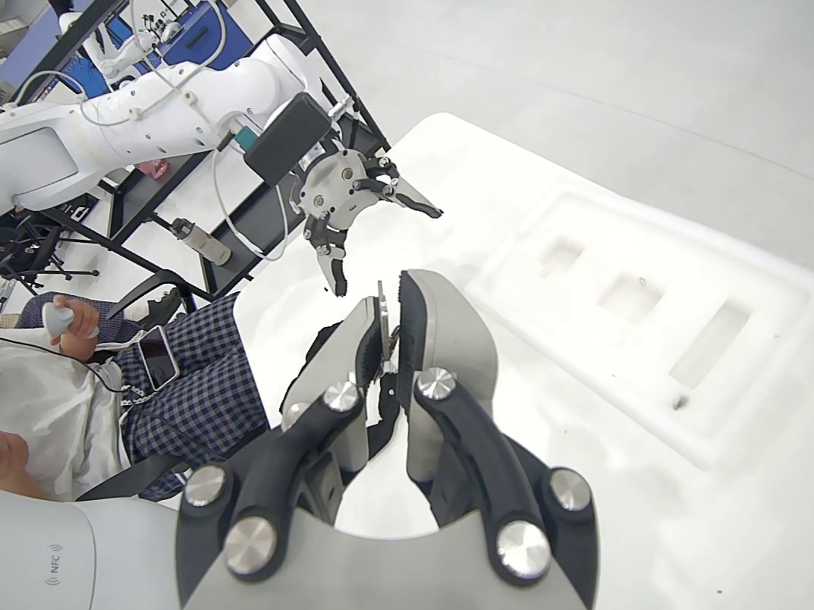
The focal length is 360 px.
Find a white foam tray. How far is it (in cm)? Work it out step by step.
Pixel: (680, 321)
Endpoints: (537, 209), (773, 380)
Apparent size = sqrt((773 - 537)**2 + (380 - 209)**2) = 291 px
Real size ~ 31.1 cm
Distance from the camera = focal length * real size / apparent size = 360 * 31.1 / 291 = 38.5 cm
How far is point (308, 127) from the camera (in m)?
0.261
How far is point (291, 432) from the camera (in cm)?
7.8
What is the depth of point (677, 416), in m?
0.317
